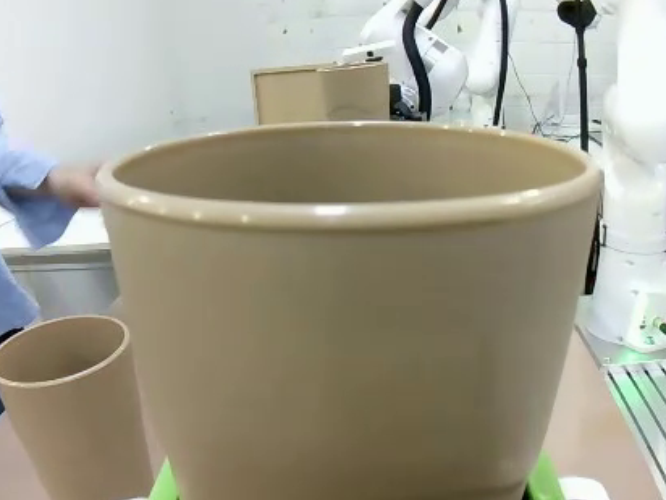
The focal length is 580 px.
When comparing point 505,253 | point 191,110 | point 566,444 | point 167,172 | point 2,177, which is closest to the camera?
point 505,253

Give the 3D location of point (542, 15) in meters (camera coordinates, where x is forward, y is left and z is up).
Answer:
(2.975, -1.179, 1.322)

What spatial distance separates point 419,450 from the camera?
0.074 meters

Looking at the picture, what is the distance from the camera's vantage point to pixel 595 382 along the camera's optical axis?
20.38 inches

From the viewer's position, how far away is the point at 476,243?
0.062 m

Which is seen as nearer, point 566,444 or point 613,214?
point 566,444

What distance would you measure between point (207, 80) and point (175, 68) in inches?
8.26

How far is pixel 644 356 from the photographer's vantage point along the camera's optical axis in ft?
2.590

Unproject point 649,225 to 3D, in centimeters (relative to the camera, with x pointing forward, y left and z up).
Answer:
(77.6, -46.5, 4.1)

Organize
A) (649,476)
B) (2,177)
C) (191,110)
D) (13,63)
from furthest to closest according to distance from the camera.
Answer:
(191,110)
(13,63)
(2,177)
(649,476)

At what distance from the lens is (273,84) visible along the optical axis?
2.152 meters

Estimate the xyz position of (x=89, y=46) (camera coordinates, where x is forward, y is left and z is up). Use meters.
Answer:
(2.317, 1.056, 0.911)

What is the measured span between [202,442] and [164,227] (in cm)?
3.3

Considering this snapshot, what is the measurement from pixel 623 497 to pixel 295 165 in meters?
0.384

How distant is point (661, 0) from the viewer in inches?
26.08

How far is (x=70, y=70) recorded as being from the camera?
2.174 meters

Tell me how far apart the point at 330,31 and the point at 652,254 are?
2809 millimetres

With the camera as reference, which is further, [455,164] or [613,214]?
[613,214]

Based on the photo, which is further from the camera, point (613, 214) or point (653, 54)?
point (613, 214)

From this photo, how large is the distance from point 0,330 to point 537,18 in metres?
3.151

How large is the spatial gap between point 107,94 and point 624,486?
103.24 inches

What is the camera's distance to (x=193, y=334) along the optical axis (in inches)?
2.76

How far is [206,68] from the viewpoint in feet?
10.862
